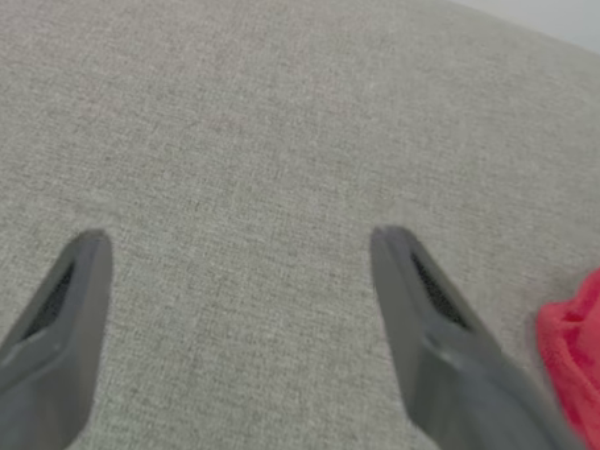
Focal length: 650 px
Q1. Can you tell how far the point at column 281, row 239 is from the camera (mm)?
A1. 219 millimeters

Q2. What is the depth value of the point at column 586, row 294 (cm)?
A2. 22.1 centimeters

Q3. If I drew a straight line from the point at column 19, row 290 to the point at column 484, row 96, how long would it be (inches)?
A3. 9.0 inches

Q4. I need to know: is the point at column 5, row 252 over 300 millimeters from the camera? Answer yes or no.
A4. No

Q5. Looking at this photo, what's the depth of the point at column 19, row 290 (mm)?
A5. 182 millimeters

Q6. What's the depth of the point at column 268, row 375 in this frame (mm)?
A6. 188 millimeters

